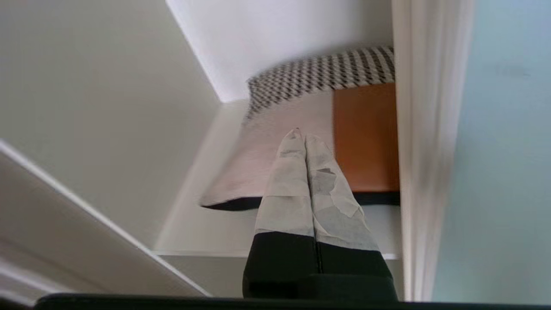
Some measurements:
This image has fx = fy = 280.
Question: So how far away from us is the spot at pixel (147, 70) in this picture?
1: 4.3 inches 2: 45.5 inches 3: 9.4 inches 4: 20.7 inches
Answer: 4: 20.7 inches

Question: Let me know the depth of the spot at pixel (161, 26).
1: 48.2 inches 2: 22.3 inches 3: 104.2 inches
Answer: 2: 22.3 inches

Question: Next, the distance between the spot at pixel (147, 70) and the spot at pixel (33, 243).
1: 19.4 inches 2: 13.1 inches
Answer: 2: 13.1 inches

Question: Find the distance between the spot at pixel (11, 236) and the camera.
1: 5.3 inches 2: 13.9 inches 3: 3.3 inches 4: 8.6 inches
Answer: 2: 13.9 inches

